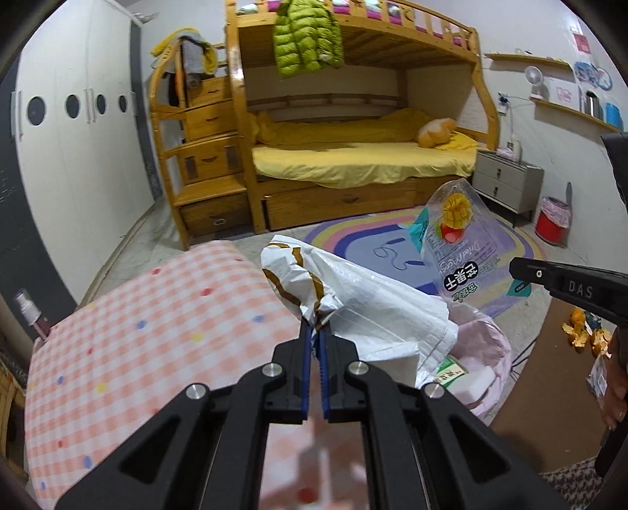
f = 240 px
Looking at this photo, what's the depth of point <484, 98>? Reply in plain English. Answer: From where the picture was taken, point <484, 98> is about 1.26 m away.
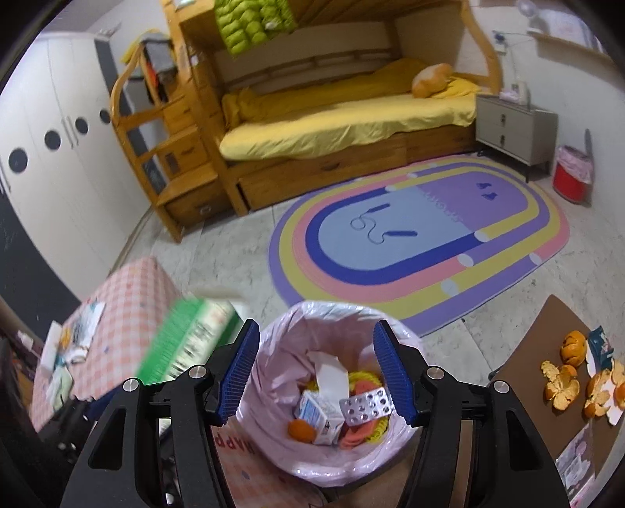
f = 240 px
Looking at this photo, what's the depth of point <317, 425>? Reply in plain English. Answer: From where the picture was taken, point <317, 425> is about 0.34 m away.
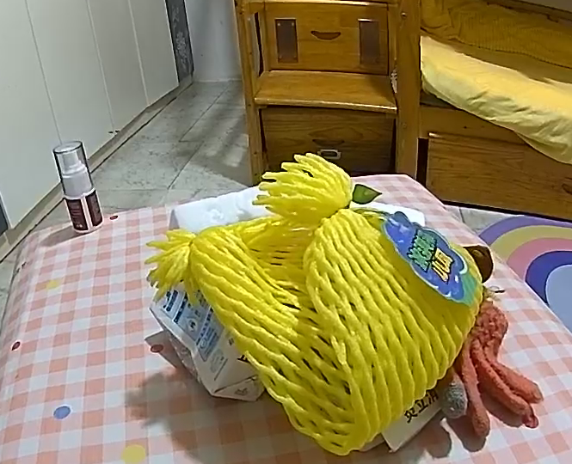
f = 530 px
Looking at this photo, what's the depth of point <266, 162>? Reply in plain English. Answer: From where the picture was taken, point <266, 162> is about 1.66 m away.
